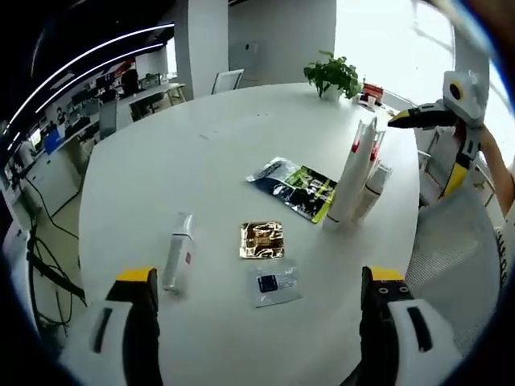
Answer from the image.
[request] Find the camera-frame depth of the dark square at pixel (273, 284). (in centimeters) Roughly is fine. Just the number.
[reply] 19
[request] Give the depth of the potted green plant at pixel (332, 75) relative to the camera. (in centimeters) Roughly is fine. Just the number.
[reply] 74
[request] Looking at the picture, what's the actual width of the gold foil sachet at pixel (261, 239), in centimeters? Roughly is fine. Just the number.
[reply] 6
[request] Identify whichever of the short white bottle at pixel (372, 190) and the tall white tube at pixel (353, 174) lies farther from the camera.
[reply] short white bottle
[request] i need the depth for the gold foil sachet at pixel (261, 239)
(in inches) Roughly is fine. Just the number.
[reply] 10
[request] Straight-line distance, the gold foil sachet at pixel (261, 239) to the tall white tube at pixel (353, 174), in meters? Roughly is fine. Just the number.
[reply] 0.15
